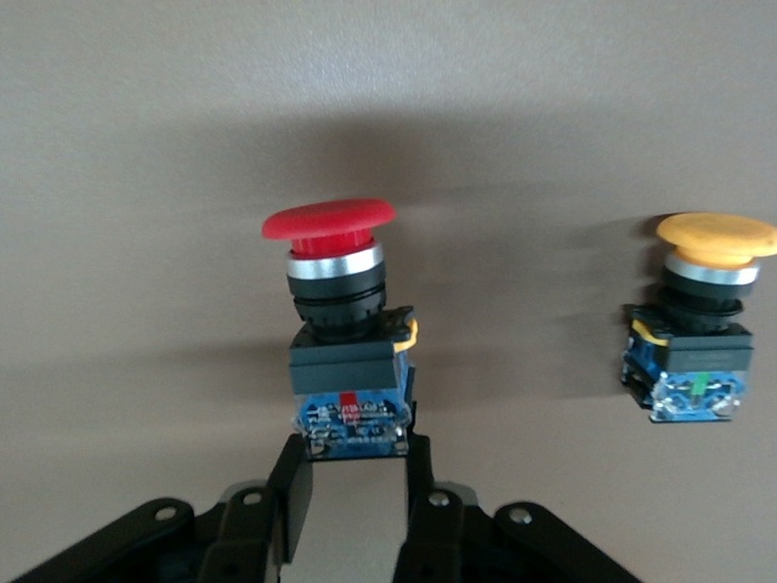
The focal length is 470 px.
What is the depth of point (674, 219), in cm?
18.2
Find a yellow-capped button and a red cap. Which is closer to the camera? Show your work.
Yellow-capped button: at (710, 239), depth ≈ 16.6 cm
Red cap: at (324, 230), depth ≈ 13.8 cm
Depths: 13.8 < 16.6
Closer: red cap
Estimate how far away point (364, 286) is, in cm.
14.3
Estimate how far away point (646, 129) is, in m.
0.17
